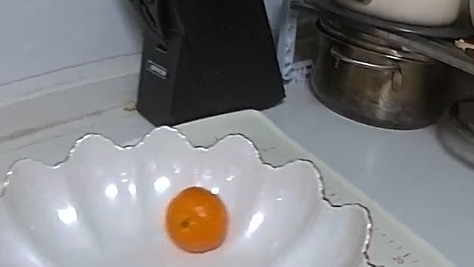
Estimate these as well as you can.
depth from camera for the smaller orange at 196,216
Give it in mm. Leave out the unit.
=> 343
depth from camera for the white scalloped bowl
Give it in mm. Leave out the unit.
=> 347
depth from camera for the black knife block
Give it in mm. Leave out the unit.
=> 492
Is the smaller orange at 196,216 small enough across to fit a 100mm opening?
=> Yep
